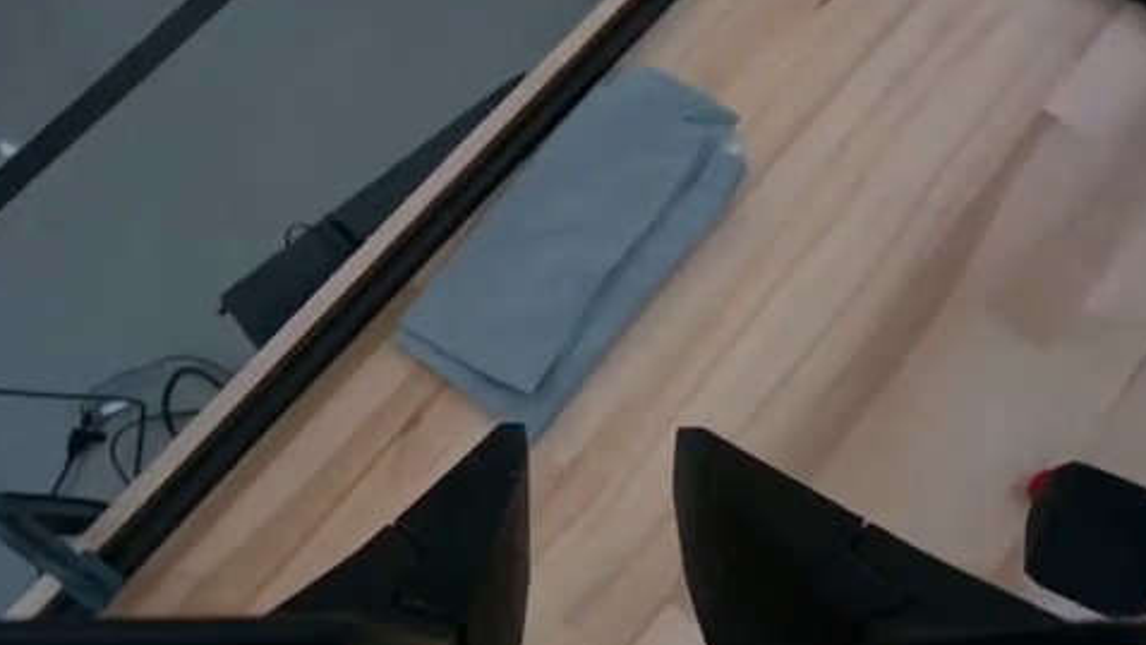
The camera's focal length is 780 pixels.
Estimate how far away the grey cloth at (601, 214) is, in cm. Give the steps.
Real size ≈ 25.2 cm
Edges: (458, 388), (701, 94)
Size in pixels = √((701 - 458)² + (388 - 94)²) = 381 px
Distance from the camera = focal length · real size / size in pixels = 780 · 25.2 / 381 = 51.6 cm
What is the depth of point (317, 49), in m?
1.56
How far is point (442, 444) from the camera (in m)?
0.48
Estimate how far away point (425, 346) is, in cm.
48.7
